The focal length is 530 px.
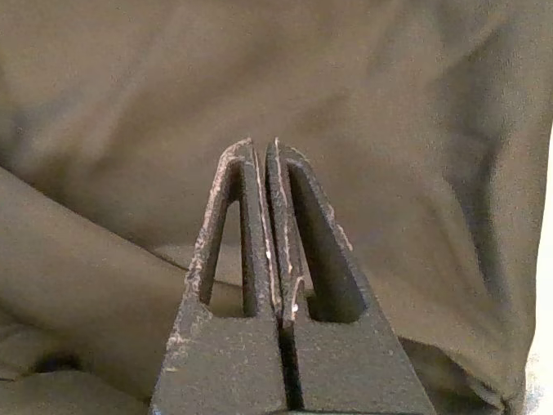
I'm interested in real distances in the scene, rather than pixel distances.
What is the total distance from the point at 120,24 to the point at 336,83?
0.300ft

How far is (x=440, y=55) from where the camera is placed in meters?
0.23

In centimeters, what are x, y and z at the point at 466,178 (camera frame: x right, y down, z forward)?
(7.6, -1.2, 22.1)

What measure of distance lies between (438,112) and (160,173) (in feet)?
0.39

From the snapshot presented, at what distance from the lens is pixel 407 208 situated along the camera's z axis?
0.703ft

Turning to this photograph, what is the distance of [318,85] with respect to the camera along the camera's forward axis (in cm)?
21.9

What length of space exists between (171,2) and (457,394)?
0.610 feet

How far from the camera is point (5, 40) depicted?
183 mm

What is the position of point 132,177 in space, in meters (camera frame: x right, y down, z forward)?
(-0.054, -0.011, 0.194)

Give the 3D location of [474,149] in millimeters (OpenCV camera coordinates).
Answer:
(79, -24, 222)

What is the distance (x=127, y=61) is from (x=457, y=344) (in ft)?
0.53

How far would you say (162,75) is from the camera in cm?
19.7

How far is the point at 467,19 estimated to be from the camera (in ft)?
0.75

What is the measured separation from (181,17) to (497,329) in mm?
171

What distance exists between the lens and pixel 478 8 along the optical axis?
22.7cm

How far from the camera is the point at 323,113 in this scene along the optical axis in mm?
218

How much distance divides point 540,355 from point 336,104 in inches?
5.96

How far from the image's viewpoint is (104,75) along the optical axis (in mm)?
192
